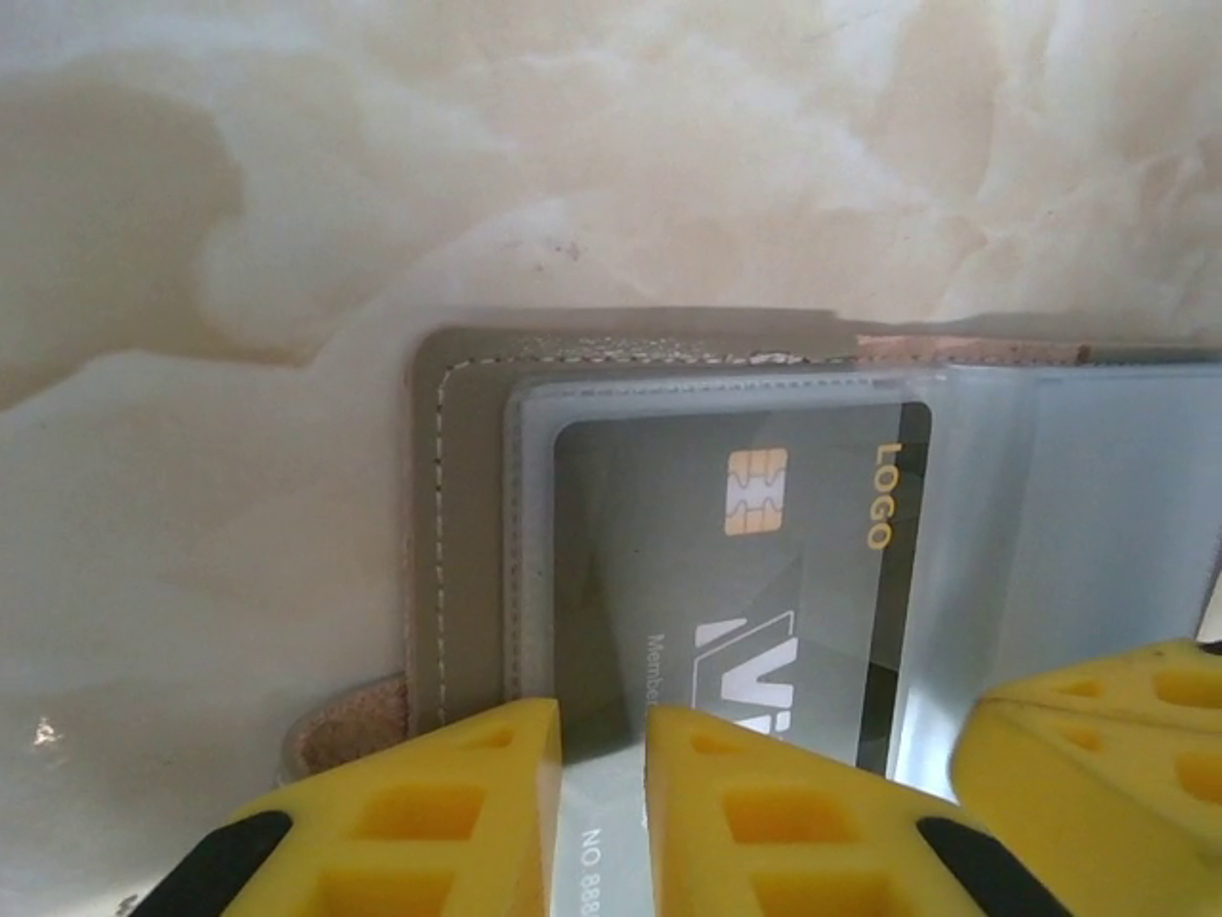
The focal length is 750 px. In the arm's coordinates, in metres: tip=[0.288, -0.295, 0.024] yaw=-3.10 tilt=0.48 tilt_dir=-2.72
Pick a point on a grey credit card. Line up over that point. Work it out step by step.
Grey credit card: at (732, 581)
Going straight down, the gripper lands at: (595, 727)
Gap right in the picture: about 0.019 m
Gap up in the picture: about 0.017 m
Picture right, in the arm's axes = (cos(yaw), sin(yaw)) = (cos(-3.10), sin(-3.10)) = (-0.999, -0.042)
Picture up, in the arm's axes = (-sin(yaw), cos(yaw)) = (0.042, -0.999)
Move = gap right * picture right + gap up * picture up = 0.019 * (-0.999, -0.042) + 0.017 * (0.042, -0.999) = (-0.018, -0.018) m
Target = tip + move = (0.288, -0.295) + (-0.018, -0.018) = (0.270, -0.313) m
Length of the move = sqrt((-0.018)^2 + (-0.018)^2) = 0.025 m
Lined up before the move (within 0.02 m)? 0.025 >= 0.02, so no
